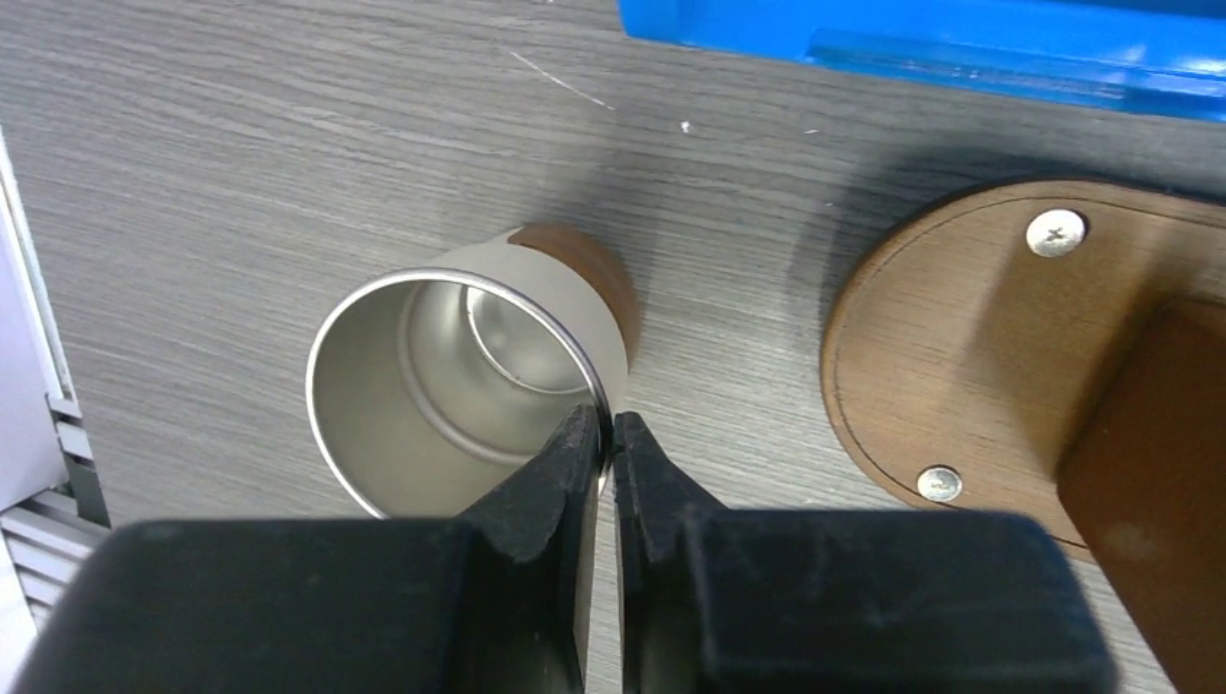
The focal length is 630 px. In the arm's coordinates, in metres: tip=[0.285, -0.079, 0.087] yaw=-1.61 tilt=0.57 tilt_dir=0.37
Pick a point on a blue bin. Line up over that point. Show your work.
Blue bin: at (1112, 54)
Where the gripper would land: (659, 329)
Offset right in the picture: about 0.094 m
Offset up in the picture: about 0.080 m
Picture right, in the arm's axes = (cos(yaw), sin(yaw)) = (cos(-1.61), sin(-1.61)) = (-0.039, -0.999)
Picture up, in the arm's axes = (-sin(yaw), cos(yaw)) = (0.999, -0.039)
Move = offset right * picture right + offset up * picture up = 0.094 * (-0.039, -0.999) + 0.080 * (0.999, -0.039) = (0.076, -0.097) m
Goal = tip + move = (0.285, -0.079) + (0.076, -0.097) = (0.361, -0.176) m
Distance to move = sqrt(0.076^2 + (-0.097)^2) = 0.123 m
Lined up before moving (within 0.02 m)? 0.123 >= 0.02, so no
